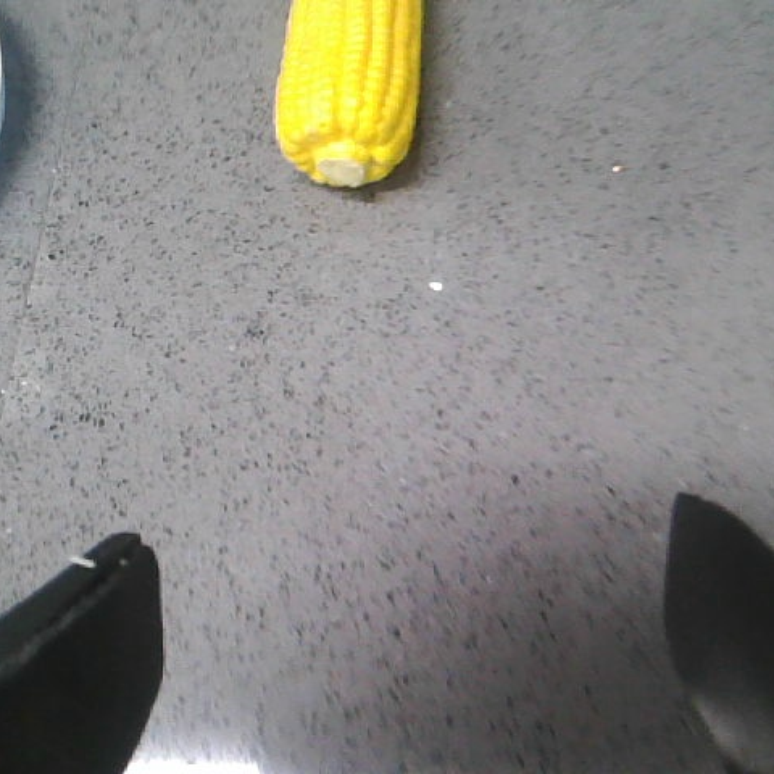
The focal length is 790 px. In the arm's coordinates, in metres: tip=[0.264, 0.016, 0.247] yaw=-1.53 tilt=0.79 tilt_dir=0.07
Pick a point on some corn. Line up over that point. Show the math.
Corn: pixel (349, 76)
Going straight down, the gripper lands at: (438, 666)
Error right in the image ≈ -0.023 m
Error up in the image ≈ 0.187 m
Image right, in the arm's axes = (cos(yaw), sin(yaw)) = (cos(-1.53), sin(-1.53)) = (0.041, -0.999)
Image up, in the arm's axes = (-sin(yaw), cos(yaw)) = (0.999, 0.041)
Move = error right × image right + error up × image up = -0.023 × (0.041, -0.999) + 0.187 × (0.999, 0.041) = (0.186, 0.031) m
New position = tip + move = (0.264, 0.016) + (0.186, 0.031) = (0.450, 0.047) m
Length of the move = √(0.186² + 0.031²) = 0.189 m
Lined up already (within 0.02 m)? 0.189 ≥ 0.02, so no
